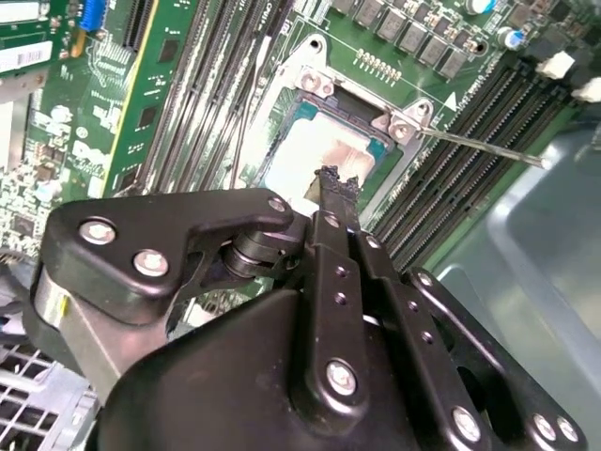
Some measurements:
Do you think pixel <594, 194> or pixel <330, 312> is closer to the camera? Pixel <330, 312>.
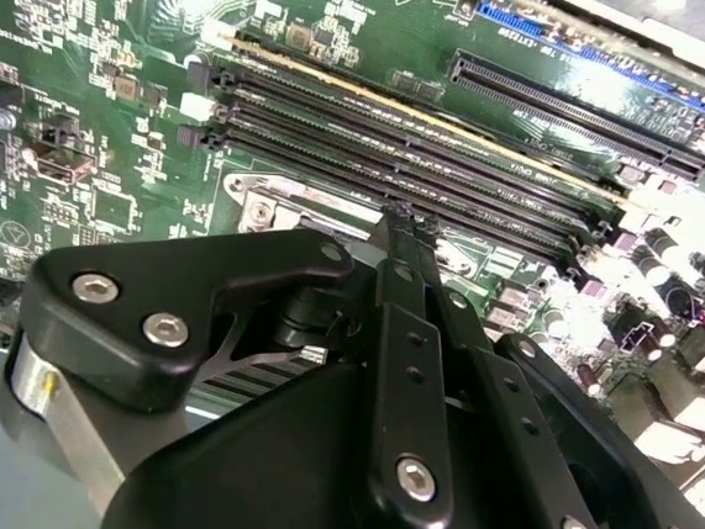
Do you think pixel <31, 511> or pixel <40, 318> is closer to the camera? Pixel <40, 318>.
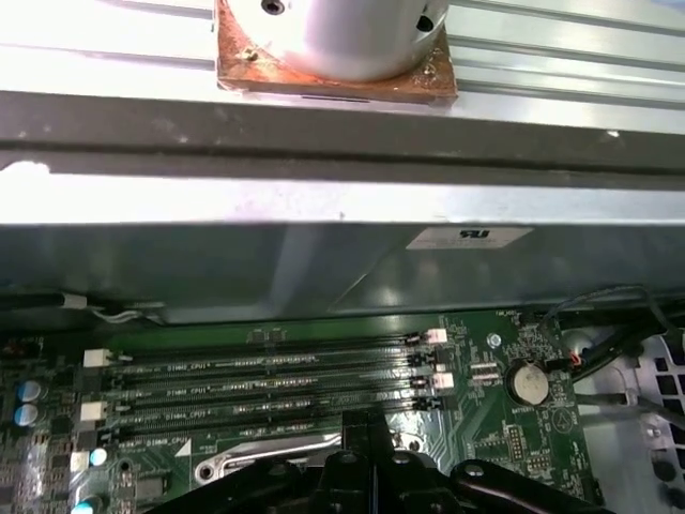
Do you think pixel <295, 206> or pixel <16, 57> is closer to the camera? Pixel <295, 206>.
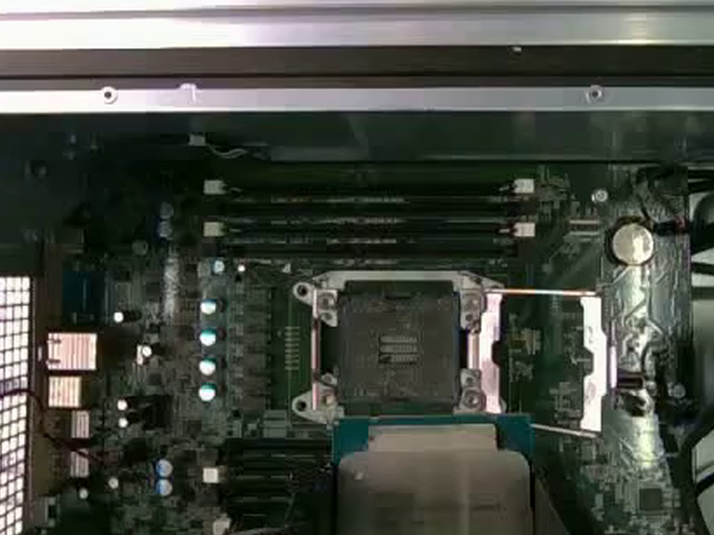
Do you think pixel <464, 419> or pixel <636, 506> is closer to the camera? Pixel <464, 419>.
